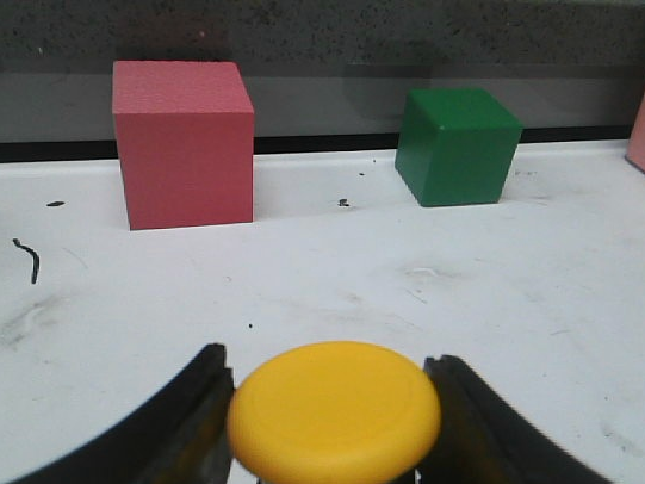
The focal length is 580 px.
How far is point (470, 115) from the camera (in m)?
0.313
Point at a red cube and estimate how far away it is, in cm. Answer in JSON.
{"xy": [183, 113], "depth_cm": 25.1}
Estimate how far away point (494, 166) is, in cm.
32.0
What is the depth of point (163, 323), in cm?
23.4
